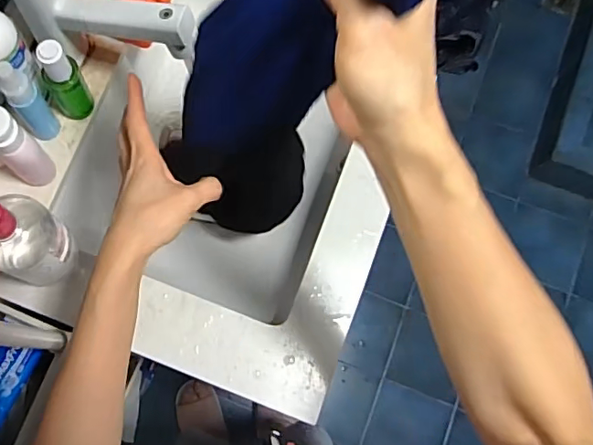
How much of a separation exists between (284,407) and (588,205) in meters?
1.35

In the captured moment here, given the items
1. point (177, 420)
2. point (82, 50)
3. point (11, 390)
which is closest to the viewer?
point (11, 390)

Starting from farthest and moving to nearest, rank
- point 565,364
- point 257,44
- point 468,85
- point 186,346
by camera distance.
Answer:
1. point 468,85
2. point 186,346
3. point 565,364
4. point 257,44

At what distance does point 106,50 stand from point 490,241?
493 millimetres

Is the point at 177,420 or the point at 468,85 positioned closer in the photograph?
the point at 177,420

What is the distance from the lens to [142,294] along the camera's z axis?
0.56 metres

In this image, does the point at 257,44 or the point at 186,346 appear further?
the point at 186,346

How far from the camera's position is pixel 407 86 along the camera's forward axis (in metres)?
0.28

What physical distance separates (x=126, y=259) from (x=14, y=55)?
0.26 meters

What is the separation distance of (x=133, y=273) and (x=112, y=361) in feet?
0.22

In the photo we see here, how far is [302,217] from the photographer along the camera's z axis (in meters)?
0.69

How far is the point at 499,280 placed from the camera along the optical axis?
321mm

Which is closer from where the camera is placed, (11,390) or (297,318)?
(11,390)

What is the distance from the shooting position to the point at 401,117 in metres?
0.29

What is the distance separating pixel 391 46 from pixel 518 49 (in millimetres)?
1633

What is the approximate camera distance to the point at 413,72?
28.2 cm

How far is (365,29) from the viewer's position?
270 millimetres

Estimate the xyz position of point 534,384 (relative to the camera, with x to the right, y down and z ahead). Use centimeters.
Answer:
(13.4, 9.5, 32.8)

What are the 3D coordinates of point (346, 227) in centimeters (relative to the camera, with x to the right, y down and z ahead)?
(5.2, 0.8, 61.4)

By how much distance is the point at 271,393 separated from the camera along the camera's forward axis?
55.7cm

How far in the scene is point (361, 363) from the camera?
55.76 inches

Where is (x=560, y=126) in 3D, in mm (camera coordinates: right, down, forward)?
(681, -248, 1559)

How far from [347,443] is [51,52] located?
1.21 meters
